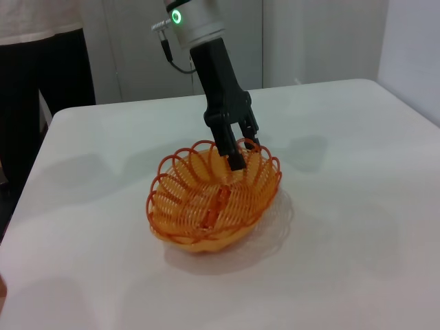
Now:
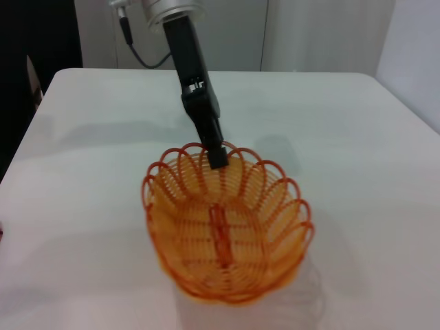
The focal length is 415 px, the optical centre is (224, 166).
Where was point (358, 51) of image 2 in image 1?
[357, 55]
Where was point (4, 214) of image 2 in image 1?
[10, 268]
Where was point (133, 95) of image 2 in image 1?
[133, 127]
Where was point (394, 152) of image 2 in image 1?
[404, 158]
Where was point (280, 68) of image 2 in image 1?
[281, 79]
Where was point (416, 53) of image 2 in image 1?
[416, 53]
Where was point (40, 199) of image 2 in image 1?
[45, 247]
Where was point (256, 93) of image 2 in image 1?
[257, 112]
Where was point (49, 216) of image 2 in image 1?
[55, 265]
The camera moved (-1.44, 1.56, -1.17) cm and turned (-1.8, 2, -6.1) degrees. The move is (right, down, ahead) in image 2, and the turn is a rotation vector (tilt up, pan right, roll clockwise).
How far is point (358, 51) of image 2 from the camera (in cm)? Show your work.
Same point in image 1: (357, 55)
Lens distortion: small
Without the rotation = (357, 55) rotated by (1.8, -2, 6.1) degrees = (354, 56)
Disparity in y = 56 - 51 = 5 px, too small to triangulate
Depth by eye ≈ 111.0 cm
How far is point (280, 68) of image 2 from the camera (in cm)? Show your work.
Same point in image 1: (281, 79)
Lens distortion: small
Without the rotation = (281, 79) rotated by (1.8, -2, 6.1) degrees = (276, 72)
Disparity in x = 276 - 280 = -4 px, too small to triangulate
Depth by eye ≈ 172.1 cm
